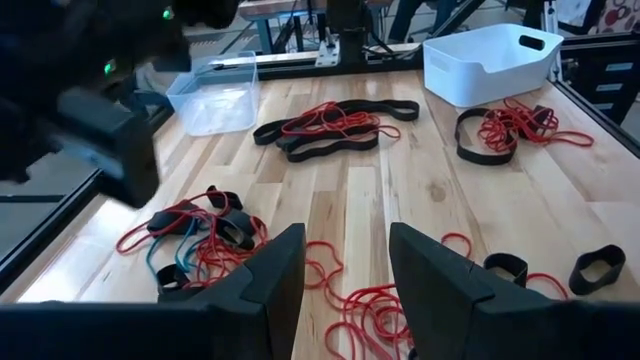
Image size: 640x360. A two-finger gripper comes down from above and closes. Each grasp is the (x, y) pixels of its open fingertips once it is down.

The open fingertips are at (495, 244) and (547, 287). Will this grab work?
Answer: No

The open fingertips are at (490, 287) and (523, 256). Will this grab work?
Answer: Yes

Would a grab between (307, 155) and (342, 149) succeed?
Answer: No

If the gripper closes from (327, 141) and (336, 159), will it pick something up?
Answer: Yes

